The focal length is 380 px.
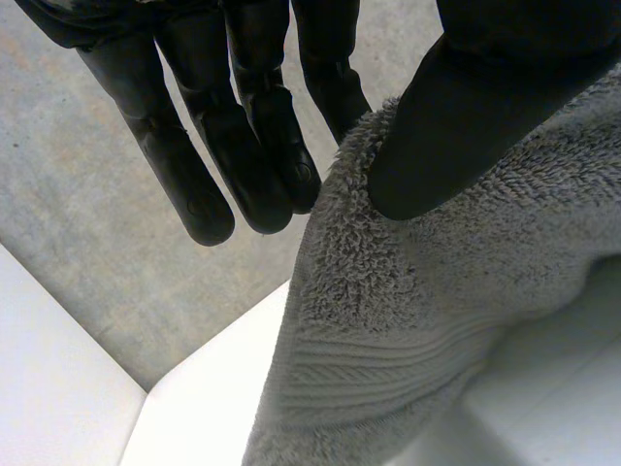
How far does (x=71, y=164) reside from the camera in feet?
2.10

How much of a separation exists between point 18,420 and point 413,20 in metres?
0.88

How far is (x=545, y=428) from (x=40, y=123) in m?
0.77

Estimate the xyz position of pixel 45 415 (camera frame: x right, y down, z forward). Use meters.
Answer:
(-0.340, 0.229, 0.482)

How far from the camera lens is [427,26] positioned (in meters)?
0.73

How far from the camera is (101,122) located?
642mm

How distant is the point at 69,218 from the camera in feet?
2.15

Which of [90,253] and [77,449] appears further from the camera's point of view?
[90,253]

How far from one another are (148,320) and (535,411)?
0.65 metres

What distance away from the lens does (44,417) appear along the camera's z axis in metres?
0.48

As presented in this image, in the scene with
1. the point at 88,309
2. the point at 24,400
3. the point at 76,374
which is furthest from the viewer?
the point at 88,309

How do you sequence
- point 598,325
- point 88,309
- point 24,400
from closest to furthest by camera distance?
point 598,325, point 24,400, point 88,309

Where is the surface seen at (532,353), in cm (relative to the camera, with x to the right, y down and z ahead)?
(14.8, 7.9, 25.3)

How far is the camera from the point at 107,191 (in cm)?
66.0

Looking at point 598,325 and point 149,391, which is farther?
point 149,391

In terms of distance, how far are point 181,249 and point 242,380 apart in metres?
0.30

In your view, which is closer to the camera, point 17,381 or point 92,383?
point 17,381

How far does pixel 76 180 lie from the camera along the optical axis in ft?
2.12

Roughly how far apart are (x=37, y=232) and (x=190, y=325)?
0.31 meters

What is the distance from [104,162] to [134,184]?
60mm

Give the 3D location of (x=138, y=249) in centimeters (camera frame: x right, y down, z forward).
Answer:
(-31.2, 2.3, 68.4)

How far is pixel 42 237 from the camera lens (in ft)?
2.13

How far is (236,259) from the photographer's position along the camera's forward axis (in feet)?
2.37
